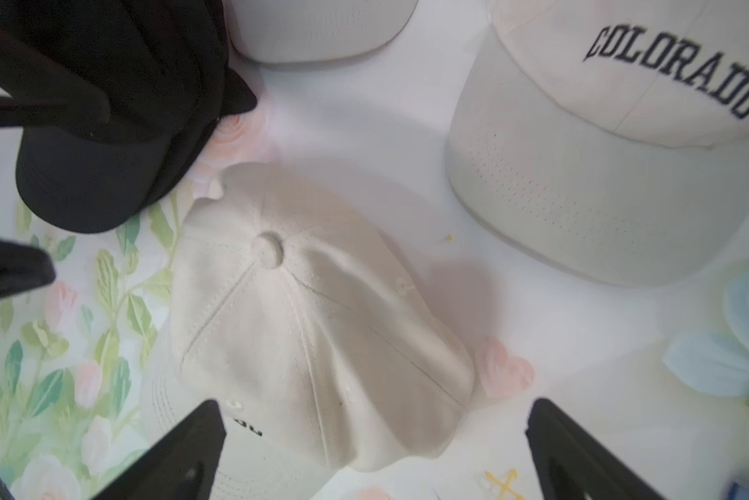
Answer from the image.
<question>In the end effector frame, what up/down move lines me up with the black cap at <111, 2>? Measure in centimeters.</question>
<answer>up by 11.7</answer>
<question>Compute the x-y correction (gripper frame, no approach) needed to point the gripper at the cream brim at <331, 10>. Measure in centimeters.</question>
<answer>left by 3.9 and up by 12.3</answer>
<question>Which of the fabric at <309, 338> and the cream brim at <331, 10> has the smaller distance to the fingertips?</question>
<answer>fabric</answer>
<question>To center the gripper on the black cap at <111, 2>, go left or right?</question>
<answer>left</answer>
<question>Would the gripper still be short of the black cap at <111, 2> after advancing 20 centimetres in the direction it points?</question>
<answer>no</answer>
